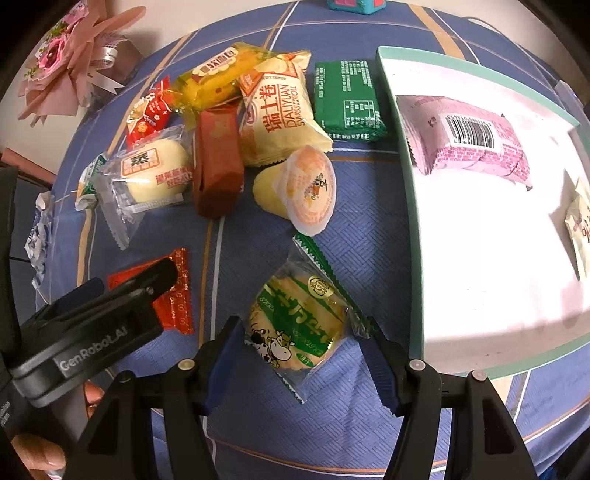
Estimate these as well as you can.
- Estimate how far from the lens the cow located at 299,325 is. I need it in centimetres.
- The depth is 11.3 cm.
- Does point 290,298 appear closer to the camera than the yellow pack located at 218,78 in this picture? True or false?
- true
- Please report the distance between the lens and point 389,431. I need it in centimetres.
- About 11.1 cm.
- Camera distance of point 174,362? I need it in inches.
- About 5.9 in from the camera.
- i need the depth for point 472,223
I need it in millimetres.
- About 116 mm from the camera.
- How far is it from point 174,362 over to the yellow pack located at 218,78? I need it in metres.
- Straight line: 0.248 m.
